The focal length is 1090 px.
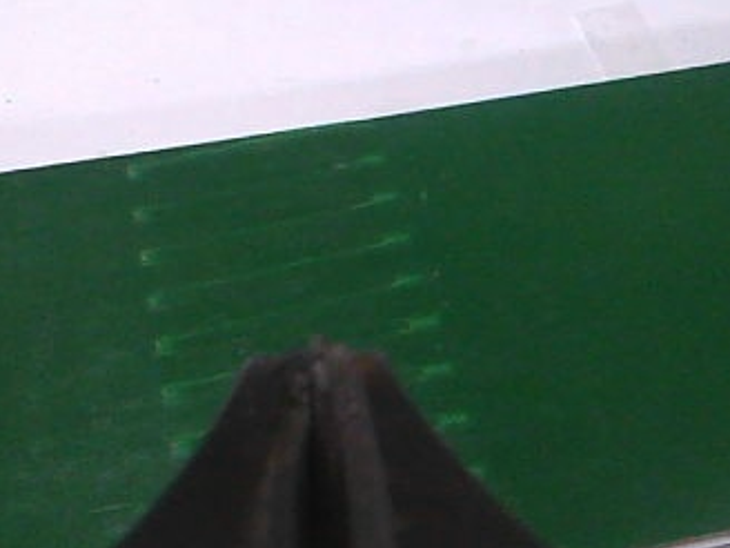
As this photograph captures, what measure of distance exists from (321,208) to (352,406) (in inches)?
9.65

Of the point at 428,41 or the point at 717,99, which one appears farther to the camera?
the point at 428,41

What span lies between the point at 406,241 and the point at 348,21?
0.169 m

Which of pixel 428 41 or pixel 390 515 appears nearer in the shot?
pixel 390 515

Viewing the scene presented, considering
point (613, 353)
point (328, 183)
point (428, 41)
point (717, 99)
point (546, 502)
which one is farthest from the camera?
point (428, 41)

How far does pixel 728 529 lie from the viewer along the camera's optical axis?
0.301 metres

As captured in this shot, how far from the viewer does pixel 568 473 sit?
0.999ft

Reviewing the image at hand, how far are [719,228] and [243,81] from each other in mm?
201

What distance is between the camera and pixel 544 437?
1.014 feet

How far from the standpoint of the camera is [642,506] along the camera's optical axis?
0.302 metres

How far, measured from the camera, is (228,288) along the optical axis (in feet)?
1.065

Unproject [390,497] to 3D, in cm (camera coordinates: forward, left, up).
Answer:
(8.3, -0.2, -1.6)

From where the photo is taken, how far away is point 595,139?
0.364 m

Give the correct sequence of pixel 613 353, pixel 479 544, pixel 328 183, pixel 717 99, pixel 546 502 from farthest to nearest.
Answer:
pixel 717 99 → pixel 328 183 → pixel 613 353 → pixel 546 502 → pixel 479 544

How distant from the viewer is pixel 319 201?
343 mm

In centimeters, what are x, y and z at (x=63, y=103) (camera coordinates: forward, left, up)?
(43.5, 12.2, 6.9)

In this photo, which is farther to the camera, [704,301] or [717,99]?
[717,99]

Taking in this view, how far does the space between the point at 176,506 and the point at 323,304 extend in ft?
0.799

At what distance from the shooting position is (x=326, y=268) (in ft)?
1.085

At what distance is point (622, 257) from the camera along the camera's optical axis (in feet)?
1.120

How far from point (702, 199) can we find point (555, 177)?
4.6cm

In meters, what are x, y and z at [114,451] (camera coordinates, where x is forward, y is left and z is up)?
(0.297, 0.067, -0.047)

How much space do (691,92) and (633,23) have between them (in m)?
0.119
